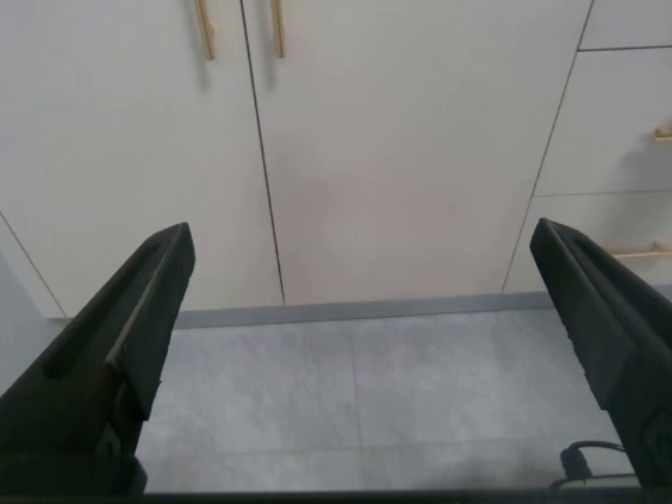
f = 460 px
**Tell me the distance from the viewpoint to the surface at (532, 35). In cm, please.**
56.1 cm

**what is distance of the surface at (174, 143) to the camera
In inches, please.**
24.2 in

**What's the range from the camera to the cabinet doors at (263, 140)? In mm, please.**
625 mm

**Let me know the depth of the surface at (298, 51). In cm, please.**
55.0 cm

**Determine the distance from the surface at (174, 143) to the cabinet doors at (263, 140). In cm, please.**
12.0 cm

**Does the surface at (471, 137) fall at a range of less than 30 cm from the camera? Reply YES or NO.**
NO

